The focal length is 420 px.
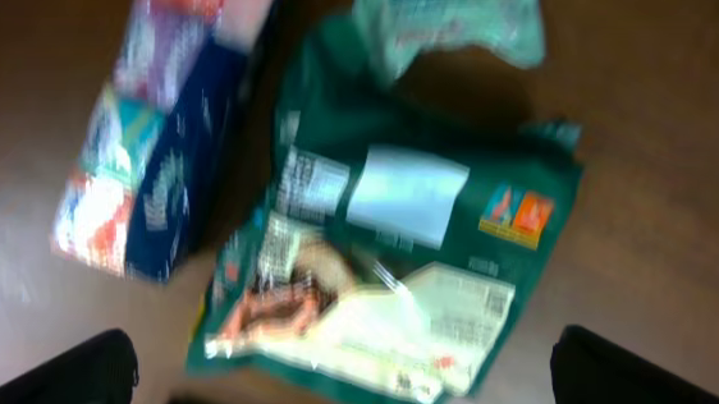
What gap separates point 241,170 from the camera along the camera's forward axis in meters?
0.300

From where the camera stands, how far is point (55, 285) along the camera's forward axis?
0.993 ft

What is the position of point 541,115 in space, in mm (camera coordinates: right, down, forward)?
(136, -64, 311)

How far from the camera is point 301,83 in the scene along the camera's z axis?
0.721 feet

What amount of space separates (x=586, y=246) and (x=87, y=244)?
355 mm

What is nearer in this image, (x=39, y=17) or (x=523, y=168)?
(x=523, y=168)

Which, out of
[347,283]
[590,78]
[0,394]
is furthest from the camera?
[590,78]

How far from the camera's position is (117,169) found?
0.778ft

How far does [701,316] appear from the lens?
35.0 cm

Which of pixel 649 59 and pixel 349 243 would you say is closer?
pixel 349 243

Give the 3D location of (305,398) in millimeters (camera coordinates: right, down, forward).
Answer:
(-44, 159, 333)

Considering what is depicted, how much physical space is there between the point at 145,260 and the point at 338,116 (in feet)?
0.483

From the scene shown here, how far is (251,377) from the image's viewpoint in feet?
1.071

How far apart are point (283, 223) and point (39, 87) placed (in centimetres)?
21.4

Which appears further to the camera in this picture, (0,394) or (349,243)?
(349,243)

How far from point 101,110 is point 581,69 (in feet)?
1.060

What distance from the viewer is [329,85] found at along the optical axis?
0.726 ft

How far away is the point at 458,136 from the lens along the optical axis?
251 millimetres

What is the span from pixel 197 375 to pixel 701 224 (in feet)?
1.383

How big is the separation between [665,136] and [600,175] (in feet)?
0.192

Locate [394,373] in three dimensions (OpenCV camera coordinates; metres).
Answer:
(0.025, 0.122, 0.292)

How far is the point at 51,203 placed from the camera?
29.3 cm

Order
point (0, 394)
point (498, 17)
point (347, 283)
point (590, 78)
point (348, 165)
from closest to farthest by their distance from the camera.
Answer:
point (0, 394)
point (348, 165)
point (347, 283)
point (498, 17)
point (590, 78)
